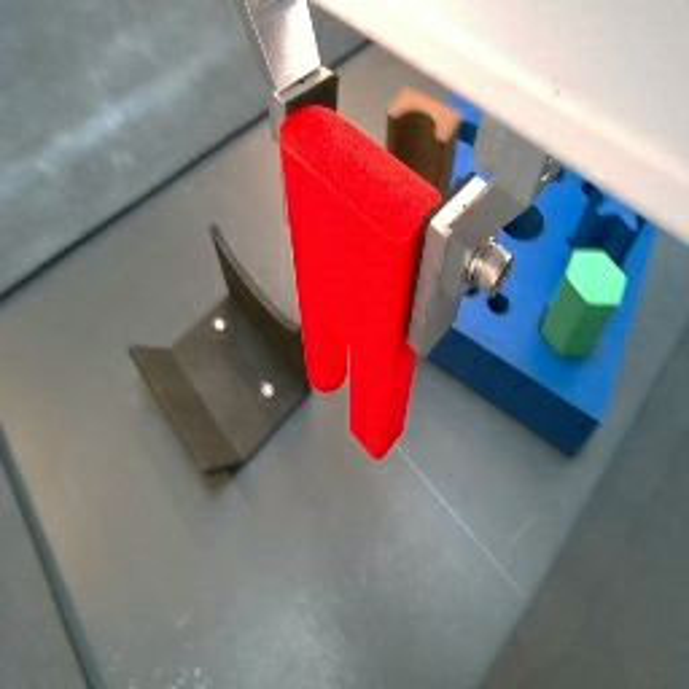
Q1. Work out how far the point at (79, 176) is from the camera's viewpoint. Use centimetres. Return JSON.
A1. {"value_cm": 46.4}

Q2. Report the depth value at the point at (176, 332). Use centimetres. Return JSON.
A2. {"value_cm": 41.3}

Q3. need distance the point at (79, 176) to the point at (30, 442)
Use centimetres. Return JSON.
A3. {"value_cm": 22.8}

Q4. Between the point at (364, 399) and the point at (248, 663), which is nearer the lens? Return JSON.
A4. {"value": "point at (364, 399)"}

Q5. The point at (60, 192) closer than the point at (423, 119)? Return JSON.
A5. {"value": false}

Q6. Estimate how far the point at (364, 399) lies from the point at (248, 663) in the physical scene. Use centimetres. Return JSON.
A6. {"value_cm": 20.6}

Q7. Looking at this photo, what's the depth of the point at (30, 442) (centimetres)? Return JSON.
A7. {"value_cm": 36.7}

Q8. Could you tell me how far apart the point at (176, 332) and the point at (60, 192) really are (centimetres)? Return JSON.
A8. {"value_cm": 19.1}

